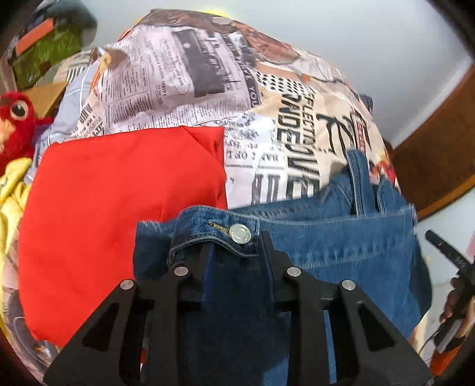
Query: From where the camera stands, is the newspaper-print cover near 207,88 or the folded red cloth near 118,214 closer?
Result: The folded red cloth.
Query: What is the depth value of the metal button near 240,233?
Result: 11.7 cm.
Query: distance from the newspaper-print cover near 207,88 to the metal button near 240,233?
Result: 24.1 cm.
Query: Find the true width of the metal button near 240,233.
Result: 1.5 cm.
